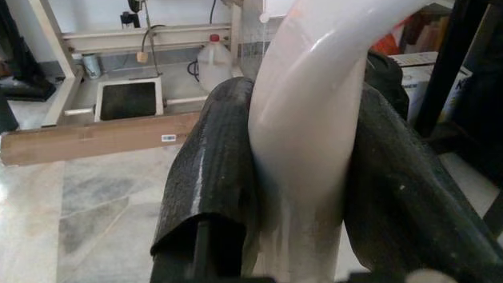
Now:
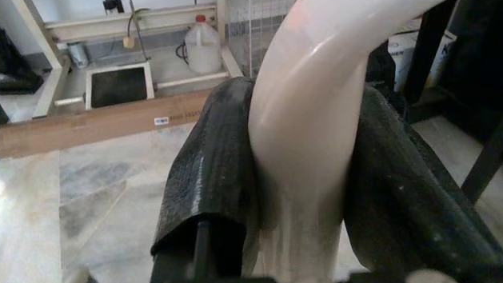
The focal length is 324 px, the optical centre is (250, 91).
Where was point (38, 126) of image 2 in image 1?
[46, 135]
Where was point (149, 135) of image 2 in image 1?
[154, 152]
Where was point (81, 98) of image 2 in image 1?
[90, 110]
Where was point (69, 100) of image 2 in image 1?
[78, 110]
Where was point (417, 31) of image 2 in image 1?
[432, 65]
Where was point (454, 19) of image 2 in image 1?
[471, 55]
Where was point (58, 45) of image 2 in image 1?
[73, 55]
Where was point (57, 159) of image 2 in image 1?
[62, 170]
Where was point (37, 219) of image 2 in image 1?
[36, 231]
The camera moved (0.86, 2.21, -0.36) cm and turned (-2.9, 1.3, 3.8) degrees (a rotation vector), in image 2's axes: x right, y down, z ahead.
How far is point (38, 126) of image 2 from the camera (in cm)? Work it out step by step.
Same point in image 1: (46, 135)
Lens distortion: small
Corrected for the turn = (46, 135) rotated by (2.9, -1.3, -3.8) degrees = (40, 133)
Parallax in y = 133 - 126 = 7 px, too small to triangulate
Depth by eye: about 107.6 cm
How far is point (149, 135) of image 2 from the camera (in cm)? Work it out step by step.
Same point in image 1: (154, 152)
Lens distortion: small
Corrected for the turn = (154, 152) rotated by (2.9, -1.3, -3.8) degrees = (151, 142)
Parallax in y = 142 - 135 = 7 px, too small to triangulate
Depth by eye: about 115.9 cm
